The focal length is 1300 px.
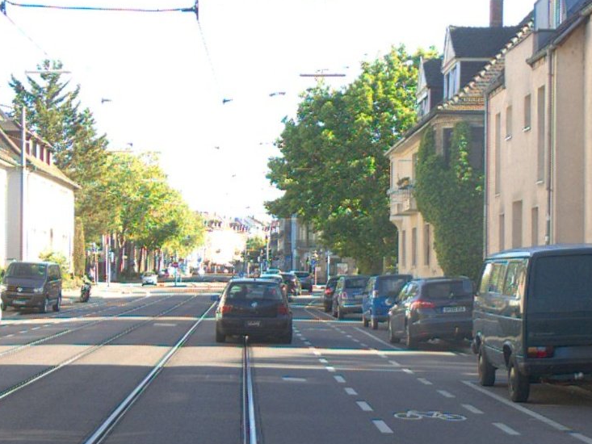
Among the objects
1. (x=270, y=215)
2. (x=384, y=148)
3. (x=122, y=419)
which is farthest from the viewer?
(x=270, y=215)

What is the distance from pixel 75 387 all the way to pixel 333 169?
151 ft

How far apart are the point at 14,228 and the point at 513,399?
64497 millimetres

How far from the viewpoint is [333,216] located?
64.4m

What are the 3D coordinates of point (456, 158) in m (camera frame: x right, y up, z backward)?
(5.58, 2.10, -45.41)

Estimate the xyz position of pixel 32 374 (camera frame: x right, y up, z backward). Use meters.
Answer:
(-4.03, -2.23, -19.88)

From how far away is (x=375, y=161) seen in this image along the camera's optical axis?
63.8 meters

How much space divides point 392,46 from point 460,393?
172ft

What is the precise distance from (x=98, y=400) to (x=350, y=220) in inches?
1898

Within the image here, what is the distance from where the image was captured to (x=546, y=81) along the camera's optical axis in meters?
31.0

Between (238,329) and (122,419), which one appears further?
(238,329)

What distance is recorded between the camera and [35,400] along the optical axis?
15.6 metres

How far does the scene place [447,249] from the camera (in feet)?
150

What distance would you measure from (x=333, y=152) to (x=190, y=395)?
155 feet

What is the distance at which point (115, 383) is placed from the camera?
1825 centimetres

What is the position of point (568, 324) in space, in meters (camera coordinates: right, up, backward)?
(3.31, -1.19, -15.86)

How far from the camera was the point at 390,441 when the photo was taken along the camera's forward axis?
1242 cm

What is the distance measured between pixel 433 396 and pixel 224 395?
9.21ft

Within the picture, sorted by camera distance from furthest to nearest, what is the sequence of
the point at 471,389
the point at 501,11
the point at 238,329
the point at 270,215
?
1. the point at 270,215
2. the point at 501,11
3. the point at 238,329
4. the point at 471,389

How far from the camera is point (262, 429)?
43.0 feet

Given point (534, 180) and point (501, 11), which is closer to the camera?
point (534, 180)

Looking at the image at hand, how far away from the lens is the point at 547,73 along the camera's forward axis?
30.9 metres

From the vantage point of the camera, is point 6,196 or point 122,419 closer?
point 122,419
